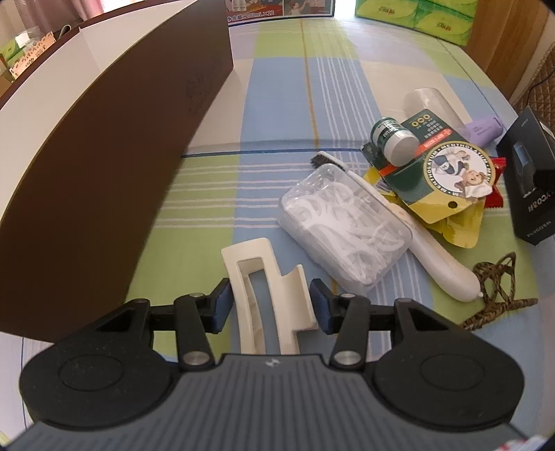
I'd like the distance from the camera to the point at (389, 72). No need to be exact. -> 29 centimetres
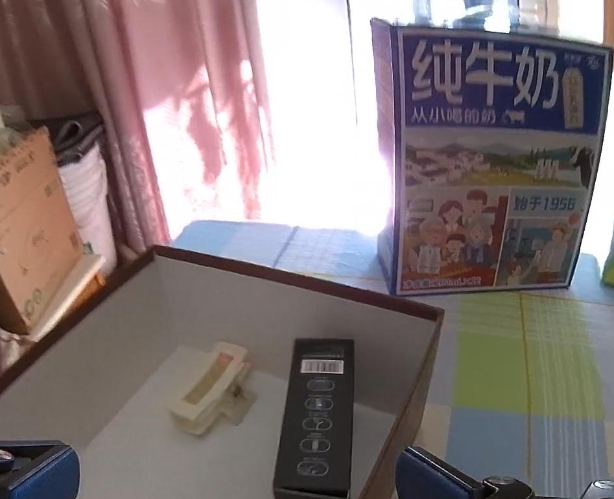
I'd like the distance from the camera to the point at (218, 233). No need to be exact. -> 65 centimetres
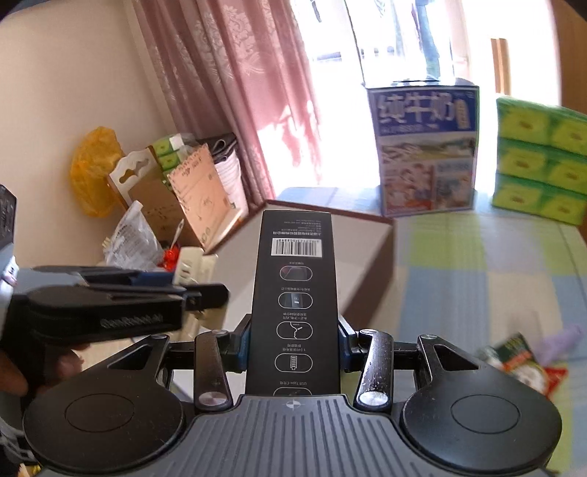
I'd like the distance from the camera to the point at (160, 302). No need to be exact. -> 11 centimetres
